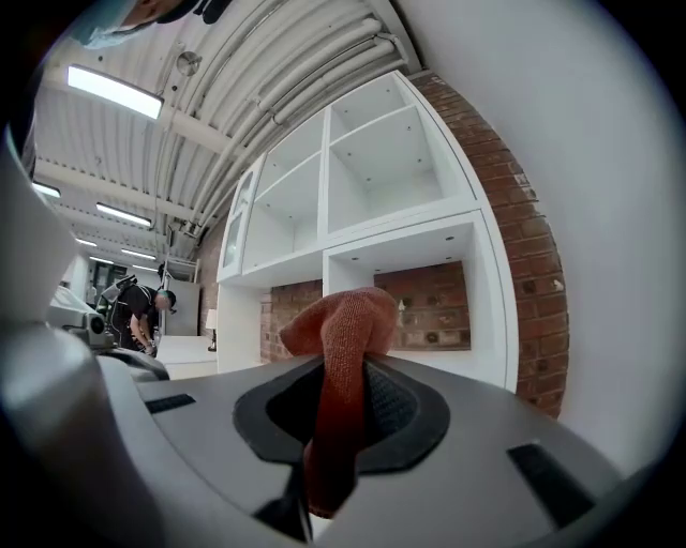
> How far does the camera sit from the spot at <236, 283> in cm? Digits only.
70.7
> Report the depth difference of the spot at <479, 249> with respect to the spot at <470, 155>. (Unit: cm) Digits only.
-26.3
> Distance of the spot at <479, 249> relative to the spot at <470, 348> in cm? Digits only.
36.0
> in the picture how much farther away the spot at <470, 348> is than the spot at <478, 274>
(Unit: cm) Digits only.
15.8
